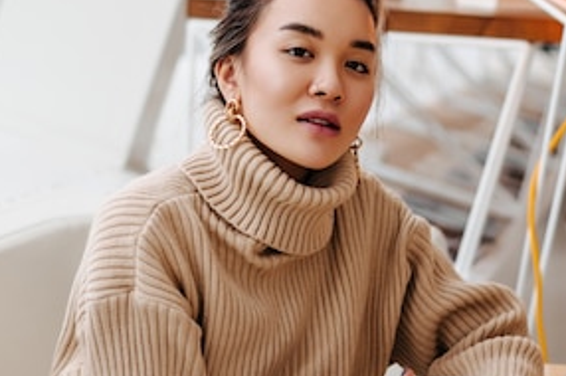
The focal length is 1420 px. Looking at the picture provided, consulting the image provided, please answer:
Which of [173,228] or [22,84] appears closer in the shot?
[173,228]

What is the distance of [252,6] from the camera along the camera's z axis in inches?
64.9

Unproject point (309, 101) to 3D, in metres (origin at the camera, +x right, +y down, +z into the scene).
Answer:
(0.03, -0.10, 1.57)

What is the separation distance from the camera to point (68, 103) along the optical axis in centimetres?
299

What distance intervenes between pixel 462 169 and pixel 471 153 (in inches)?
3.3

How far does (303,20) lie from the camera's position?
1600mm

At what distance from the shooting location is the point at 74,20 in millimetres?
2958

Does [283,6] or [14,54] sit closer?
[283,6]

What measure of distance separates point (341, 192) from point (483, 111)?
12.2 ft

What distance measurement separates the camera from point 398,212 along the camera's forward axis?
176cm

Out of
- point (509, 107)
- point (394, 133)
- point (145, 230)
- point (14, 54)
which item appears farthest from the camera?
point (394, 133)

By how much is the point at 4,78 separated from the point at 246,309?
1.56 metres

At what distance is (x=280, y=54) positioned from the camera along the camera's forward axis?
1595 millimetres

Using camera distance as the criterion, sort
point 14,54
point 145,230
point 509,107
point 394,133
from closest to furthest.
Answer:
point 145,230
point 509,107
point 14,54
point 394,133

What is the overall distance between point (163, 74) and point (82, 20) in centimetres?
20

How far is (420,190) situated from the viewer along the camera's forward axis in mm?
3961

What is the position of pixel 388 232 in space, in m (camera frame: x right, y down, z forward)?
(0.13, 0.05, 1.73)

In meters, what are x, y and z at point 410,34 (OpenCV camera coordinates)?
(0.24, -0.28, 2.63)

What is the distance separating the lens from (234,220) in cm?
155

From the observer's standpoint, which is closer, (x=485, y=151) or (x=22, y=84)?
(x=22, y=84)

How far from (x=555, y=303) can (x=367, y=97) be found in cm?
286

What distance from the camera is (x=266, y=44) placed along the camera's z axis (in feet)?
5.27

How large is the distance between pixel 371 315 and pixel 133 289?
1.21 ft
